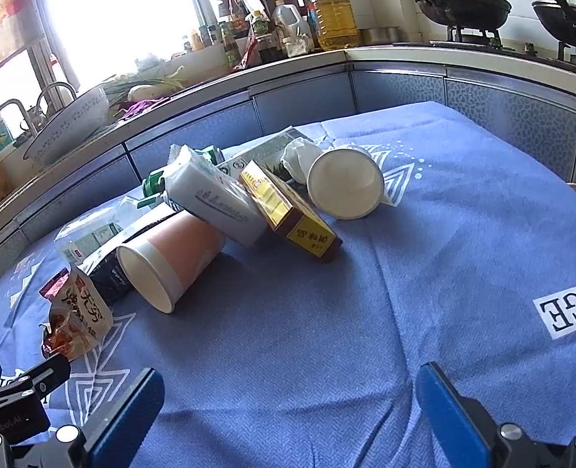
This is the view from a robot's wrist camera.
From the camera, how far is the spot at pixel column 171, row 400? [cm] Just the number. 18.2
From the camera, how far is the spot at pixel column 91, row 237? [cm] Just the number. 32.8
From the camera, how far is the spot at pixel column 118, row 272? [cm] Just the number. 27.1
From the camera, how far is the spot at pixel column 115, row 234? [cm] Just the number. 32.9
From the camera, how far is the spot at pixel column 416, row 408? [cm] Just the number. 14.1
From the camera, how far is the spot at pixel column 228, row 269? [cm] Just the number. 27.4
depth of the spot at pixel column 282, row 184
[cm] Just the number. 28.3
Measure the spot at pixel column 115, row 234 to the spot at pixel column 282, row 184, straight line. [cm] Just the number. 21.2
